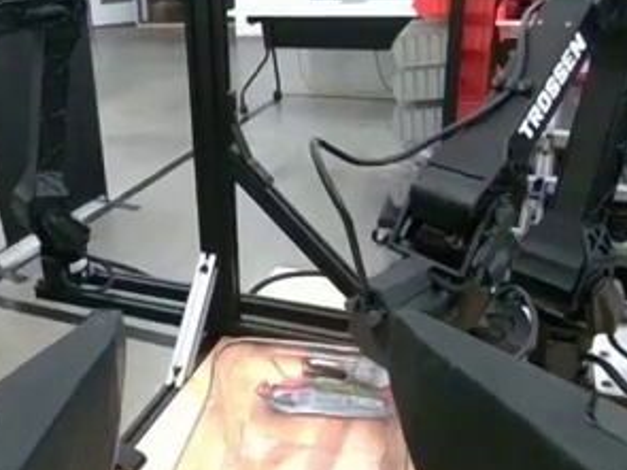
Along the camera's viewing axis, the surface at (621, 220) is 234 cm out.
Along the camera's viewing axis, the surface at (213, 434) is 66 cm out.
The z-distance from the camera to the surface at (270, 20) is 517 cm.
